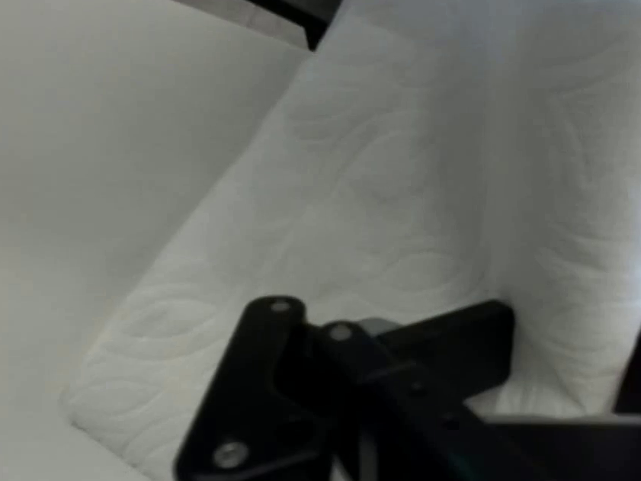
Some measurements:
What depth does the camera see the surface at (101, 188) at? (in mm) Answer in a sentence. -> Measured from the camera, the surface at (101, 188) is 184 mm away.
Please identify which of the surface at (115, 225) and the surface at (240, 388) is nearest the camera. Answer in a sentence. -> Out of the surface at (115, 225) and the surface at (240, 388), closest to the camera is the surface at (240, 388).
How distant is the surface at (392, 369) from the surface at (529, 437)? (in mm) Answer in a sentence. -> The actual distance between the surface at (529, 437) and the surface at (392, 369) is close to 25 mm.
